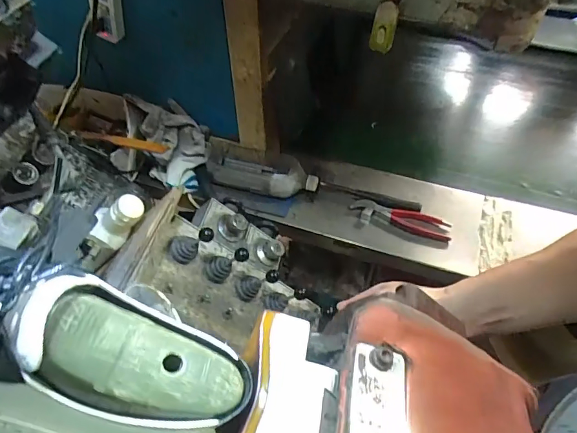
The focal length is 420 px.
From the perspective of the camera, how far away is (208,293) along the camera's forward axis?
64.0 centimetres

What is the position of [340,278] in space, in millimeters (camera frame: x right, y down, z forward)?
(138, 165, 1113)

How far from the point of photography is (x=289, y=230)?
84.8 cm

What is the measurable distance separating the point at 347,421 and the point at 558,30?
177.8 centimetres

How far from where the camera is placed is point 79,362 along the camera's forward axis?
18.6 cm

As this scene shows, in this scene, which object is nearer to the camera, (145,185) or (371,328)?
(371,328)

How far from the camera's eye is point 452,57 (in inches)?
57.19

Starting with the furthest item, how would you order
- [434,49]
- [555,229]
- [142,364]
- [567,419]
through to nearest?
[434,49]
[555,229]
[567,419]
[142,364]

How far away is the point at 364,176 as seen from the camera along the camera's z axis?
0.934 metres

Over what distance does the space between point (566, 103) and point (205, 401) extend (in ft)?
4.795

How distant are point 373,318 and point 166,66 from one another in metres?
0.759

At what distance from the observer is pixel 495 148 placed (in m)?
1.087

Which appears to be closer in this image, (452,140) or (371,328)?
(371,328)

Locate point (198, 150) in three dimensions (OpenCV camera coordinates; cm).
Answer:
(-18.8, -13.8, 87.5)

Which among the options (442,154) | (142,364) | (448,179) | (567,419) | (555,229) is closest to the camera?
(142,364)

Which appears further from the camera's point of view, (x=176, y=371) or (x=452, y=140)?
(x=452, y=140)

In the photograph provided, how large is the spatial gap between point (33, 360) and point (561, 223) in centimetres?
95.5

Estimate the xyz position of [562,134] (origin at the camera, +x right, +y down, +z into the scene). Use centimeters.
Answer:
(77.2, -23.2, 118.7)

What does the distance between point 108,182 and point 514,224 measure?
846mm

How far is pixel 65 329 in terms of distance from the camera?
18.5 cm

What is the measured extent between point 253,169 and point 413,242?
0.380 meters

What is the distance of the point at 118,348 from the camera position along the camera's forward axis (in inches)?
7.77

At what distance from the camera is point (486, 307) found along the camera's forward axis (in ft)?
1.368
